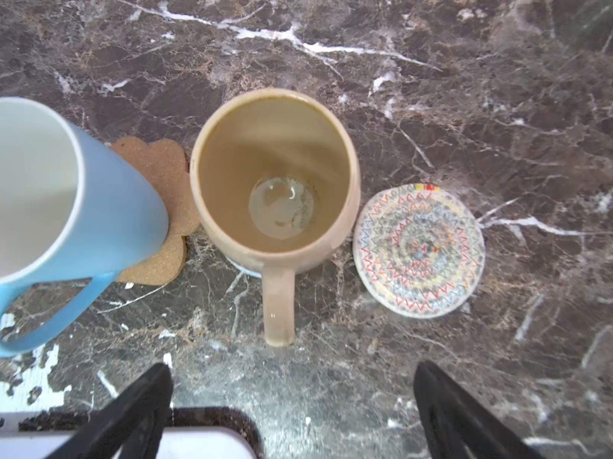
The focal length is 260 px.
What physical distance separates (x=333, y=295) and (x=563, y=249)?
0.650 ft

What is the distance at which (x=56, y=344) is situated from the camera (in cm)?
20.4

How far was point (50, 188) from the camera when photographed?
16.5 centimetres

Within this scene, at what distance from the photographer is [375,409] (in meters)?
0.208

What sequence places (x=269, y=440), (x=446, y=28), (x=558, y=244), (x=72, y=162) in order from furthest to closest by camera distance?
1. (x=446, y=28)
2. (x=558, y=244)
3. (x=269, y=440)
4. (x=72, y=162)

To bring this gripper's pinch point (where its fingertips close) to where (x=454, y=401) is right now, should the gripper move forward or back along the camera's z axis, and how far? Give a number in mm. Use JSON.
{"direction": "back", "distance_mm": 19}

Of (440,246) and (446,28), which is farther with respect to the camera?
(446,28)

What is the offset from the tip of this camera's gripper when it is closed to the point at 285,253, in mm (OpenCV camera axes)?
(-4, -39, 34)

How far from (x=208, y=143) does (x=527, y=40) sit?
314 millimetres

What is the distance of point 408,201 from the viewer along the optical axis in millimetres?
225

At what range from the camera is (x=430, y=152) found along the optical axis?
0.239 metres

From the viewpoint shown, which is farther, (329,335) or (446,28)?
(446,28)

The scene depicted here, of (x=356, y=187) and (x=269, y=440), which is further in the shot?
(x=269, y=440)

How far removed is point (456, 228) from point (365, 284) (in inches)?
3.49

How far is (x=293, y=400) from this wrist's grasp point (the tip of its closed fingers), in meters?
0.137

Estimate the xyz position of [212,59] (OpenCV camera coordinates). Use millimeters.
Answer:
(-91, -153, 242)

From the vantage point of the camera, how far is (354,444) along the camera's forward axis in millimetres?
204

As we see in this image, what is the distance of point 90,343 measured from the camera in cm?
20.5

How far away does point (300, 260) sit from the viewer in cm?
13.0

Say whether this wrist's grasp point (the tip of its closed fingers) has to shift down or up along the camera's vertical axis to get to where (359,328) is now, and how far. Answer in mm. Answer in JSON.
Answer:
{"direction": "down", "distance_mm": 26}

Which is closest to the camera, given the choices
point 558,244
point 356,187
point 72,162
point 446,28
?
point 356,187

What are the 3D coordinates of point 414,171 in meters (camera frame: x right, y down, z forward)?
(0.095, -0.049, 0.236)

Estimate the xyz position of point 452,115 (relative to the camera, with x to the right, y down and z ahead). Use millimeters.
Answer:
(132, -98, 244)

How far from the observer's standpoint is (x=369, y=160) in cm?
23.5

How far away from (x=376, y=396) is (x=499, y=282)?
13.5 centimetres

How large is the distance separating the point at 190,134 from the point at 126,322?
16.4 centimetres

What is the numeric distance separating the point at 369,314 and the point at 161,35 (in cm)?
31.2
